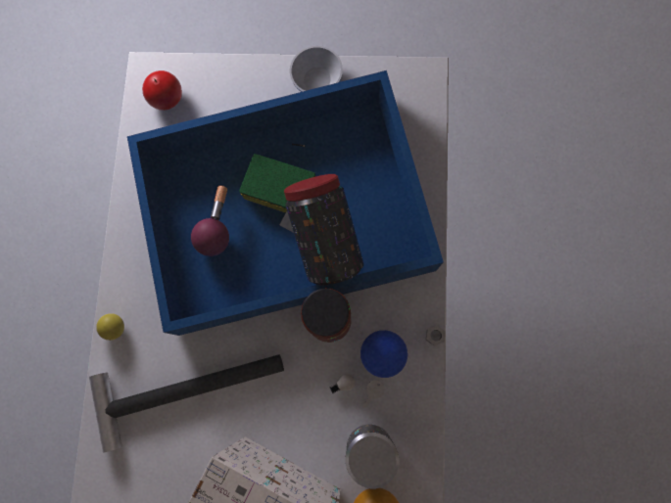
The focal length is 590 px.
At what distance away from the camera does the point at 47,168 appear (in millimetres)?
1590

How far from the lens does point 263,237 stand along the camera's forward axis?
910 mm

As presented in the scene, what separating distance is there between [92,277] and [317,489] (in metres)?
1.01

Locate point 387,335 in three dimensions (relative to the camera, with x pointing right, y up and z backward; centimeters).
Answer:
(7.2, -11.6, -82.4)

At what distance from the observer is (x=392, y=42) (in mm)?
1632

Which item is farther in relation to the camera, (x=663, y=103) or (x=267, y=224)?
(x=663, y=103)

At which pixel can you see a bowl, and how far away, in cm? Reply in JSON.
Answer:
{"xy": [315, 68], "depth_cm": 96.3}

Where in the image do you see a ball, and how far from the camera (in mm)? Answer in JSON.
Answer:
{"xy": [384, 353], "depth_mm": 807}

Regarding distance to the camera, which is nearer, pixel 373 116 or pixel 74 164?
pixel 373 116

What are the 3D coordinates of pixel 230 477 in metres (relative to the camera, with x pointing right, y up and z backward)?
(-0.115, -0.248, -0.649)

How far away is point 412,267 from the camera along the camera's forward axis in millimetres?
821

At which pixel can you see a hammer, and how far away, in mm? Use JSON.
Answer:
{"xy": [167, 394], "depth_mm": 845}

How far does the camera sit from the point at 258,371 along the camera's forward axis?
0.85m

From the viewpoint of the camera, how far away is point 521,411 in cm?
143.0

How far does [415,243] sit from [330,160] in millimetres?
187

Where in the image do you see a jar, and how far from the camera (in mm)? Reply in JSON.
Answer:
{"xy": [326, 315], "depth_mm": 753}

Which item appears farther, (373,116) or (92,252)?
(92,252)

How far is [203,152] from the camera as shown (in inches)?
37.05

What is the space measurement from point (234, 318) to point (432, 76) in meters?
0.50

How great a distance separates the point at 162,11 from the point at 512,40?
38.83 inches

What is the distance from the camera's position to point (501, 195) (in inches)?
60.49
